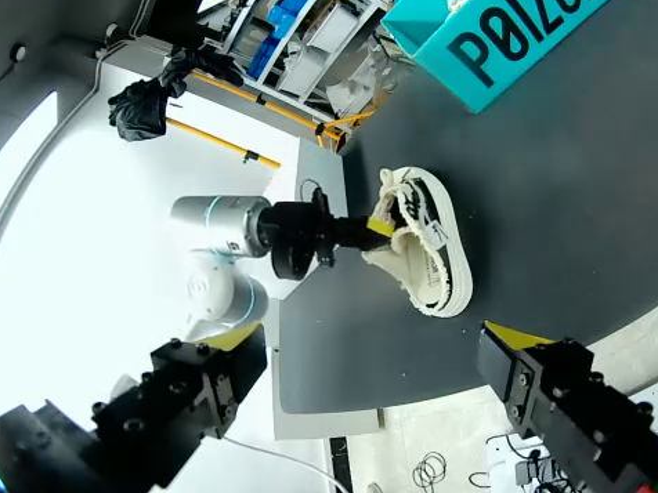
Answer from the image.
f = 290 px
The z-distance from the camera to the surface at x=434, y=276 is 350 mm.
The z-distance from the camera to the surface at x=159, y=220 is 1604 mm.
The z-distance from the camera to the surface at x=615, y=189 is 187 mm.
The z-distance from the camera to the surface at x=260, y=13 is 1929 mm.
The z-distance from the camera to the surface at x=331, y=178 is 726 mm.
